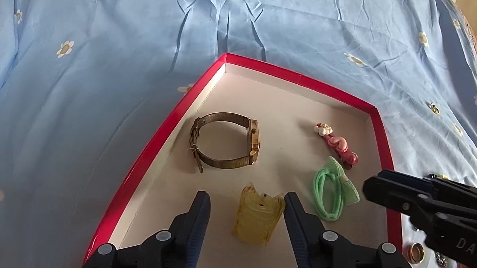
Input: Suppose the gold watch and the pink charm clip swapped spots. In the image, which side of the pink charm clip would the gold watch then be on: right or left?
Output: right
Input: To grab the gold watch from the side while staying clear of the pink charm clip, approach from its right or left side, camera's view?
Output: left
